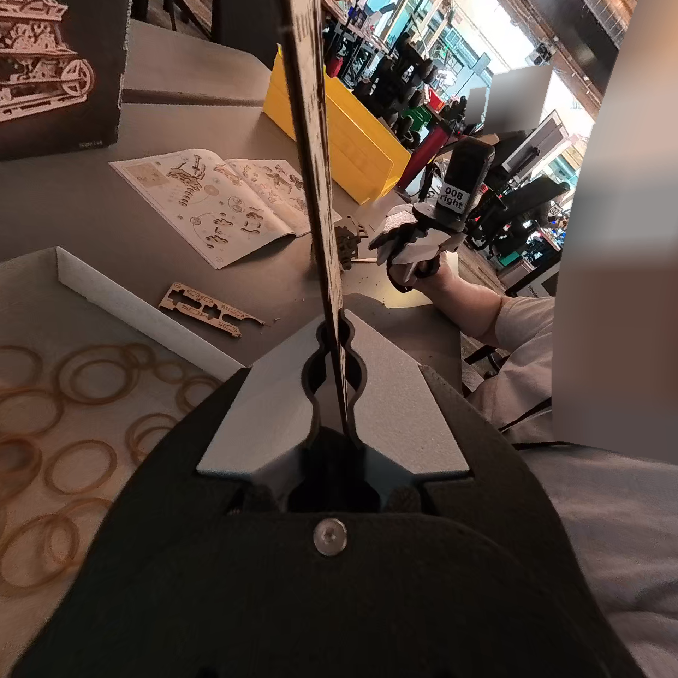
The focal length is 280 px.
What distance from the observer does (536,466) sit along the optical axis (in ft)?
1.044

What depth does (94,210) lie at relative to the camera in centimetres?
23.8

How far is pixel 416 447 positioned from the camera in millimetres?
70

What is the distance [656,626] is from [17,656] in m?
0.353

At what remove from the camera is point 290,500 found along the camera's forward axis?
19.0 centimetres

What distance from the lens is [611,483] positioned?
0.843 ft

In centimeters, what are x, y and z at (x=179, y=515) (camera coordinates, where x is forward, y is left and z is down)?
(5.7, 3.2, 3.5)

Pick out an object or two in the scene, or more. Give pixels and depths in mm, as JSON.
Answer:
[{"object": "white box", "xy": [139, 315], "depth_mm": 194}, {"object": "thin laser-cut wooden parts sheet", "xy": [311, 147], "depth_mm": 62}, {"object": "small wooden assembly", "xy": [348, 238], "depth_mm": 385}, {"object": "yellow bin", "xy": [348, 139], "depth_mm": 529}]

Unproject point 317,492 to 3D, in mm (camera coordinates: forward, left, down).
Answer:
(204, 15, 110)

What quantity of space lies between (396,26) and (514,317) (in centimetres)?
630.9

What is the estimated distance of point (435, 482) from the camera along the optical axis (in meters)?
0.063

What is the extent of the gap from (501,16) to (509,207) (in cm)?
450.8

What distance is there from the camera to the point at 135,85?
1.180ft

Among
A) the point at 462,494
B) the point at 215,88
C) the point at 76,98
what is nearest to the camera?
the point at 462,494

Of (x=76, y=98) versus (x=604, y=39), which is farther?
(x=604, y=39)

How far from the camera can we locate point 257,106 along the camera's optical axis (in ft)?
1.863

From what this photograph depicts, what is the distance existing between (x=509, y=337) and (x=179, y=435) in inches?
21.64

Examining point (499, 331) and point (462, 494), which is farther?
point (499, 331)
